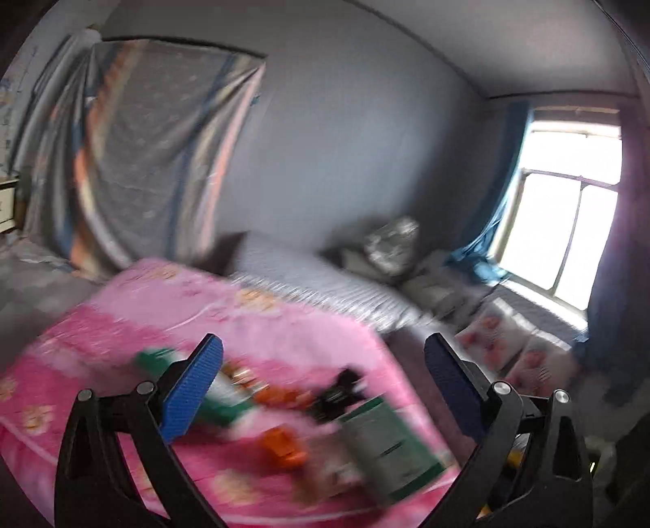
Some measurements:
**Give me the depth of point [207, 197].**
127.6 cm

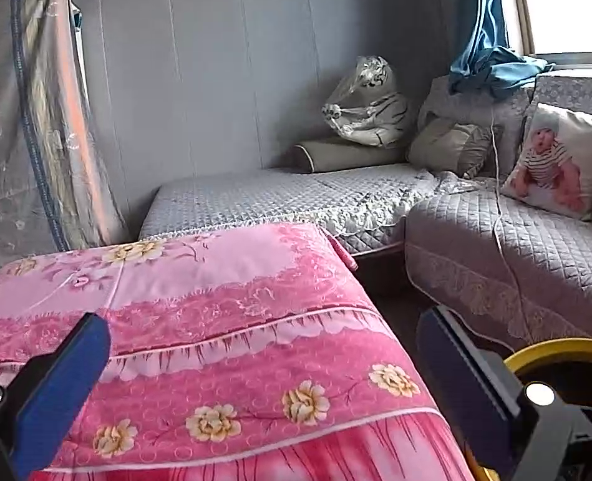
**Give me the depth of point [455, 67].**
160.5 cm

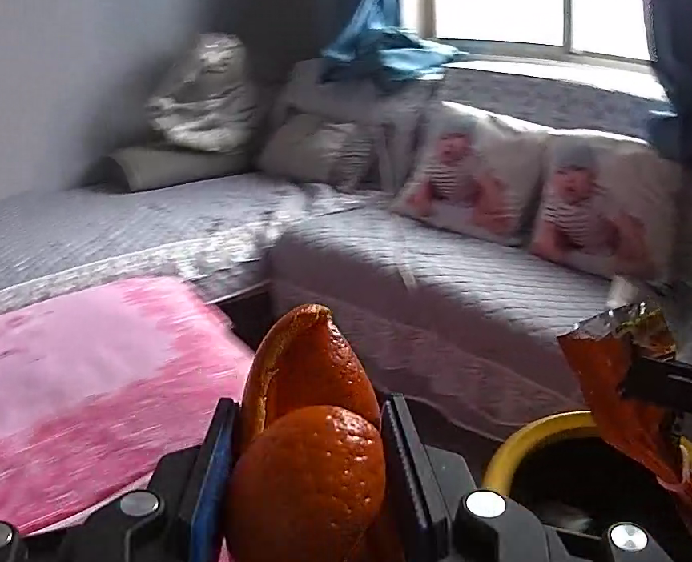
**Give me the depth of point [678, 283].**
103.8 cm

